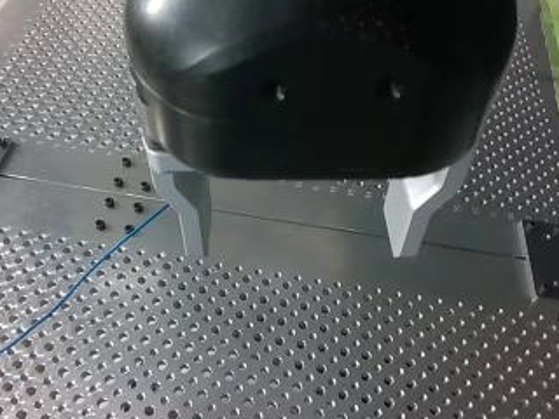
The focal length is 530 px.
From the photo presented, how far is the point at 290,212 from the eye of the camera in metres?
0.579

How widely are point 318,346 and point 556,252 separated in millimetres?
286

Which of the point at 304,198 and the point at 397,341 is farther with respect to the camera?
the point at 304,198

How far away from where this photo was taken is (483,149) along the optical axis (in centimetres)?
67.1

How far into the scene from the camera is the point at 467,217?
0.600 metres

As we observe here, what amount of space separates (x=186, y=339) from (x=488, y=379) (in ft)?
0.901

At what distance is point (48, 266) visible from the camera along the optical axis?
50.5cm

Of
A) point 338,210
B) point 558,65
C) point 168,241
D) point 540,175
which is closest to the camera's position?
point 168,241

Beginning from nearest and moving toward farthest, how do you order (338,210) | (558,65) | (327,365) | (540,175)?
(327,365)
(338,210)
(540,175)
(558,65)

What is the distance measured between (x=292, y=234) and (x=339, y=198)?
77 millimetres

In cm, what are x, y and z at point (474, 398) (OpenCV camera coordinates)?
(17.1, 16.7, 47.1)

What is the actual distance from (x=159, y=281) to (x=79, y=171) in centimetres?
17.1

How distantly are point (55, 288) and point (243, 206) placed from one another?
0.207 metres

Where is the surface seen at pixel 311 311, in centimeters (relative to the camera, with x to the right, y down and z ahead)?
(3.1, 9.8, 50.6)

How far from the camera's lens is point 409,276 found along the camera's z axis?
54.4 centimetres

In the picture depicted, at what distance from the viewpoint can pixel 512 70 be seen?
2.556ft

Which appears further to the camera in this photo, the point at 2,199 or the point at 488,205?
the point at 488,205

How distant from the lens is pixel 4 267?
0.498 meters

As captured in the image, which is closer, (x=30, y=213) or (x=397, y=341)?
(x=397, y=341)

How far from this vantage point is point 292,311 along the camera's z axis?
1.652 ft

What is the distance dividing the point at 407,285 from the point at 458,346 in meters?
0.074

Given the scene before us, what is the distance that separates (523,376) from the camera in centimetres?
48.9

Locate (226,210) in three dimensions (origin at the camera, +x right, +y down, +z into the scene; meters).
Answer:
(-0.058, 0.001, 0.570)
